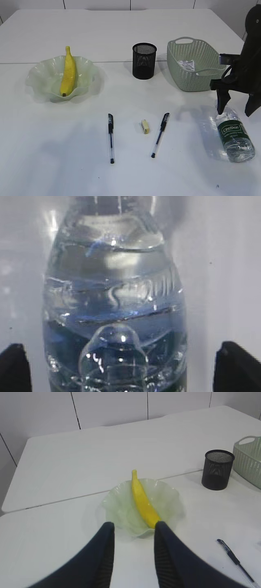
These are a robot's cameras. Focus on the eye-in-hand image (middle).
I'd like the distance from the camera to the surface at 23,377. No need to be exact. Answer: 11 centimeters.
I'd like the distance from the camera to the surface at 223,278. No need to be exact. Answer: 18 centimeters.
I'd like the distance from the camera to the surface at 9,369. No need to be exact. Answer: 10 centimeters.
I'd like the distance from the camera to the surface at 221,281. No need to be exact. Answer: 18 centimeters.
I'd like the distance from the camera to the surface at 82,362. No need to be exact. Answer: 13 centimeters.
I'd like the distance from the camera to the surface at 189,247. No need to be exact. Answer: 17 centimeters.
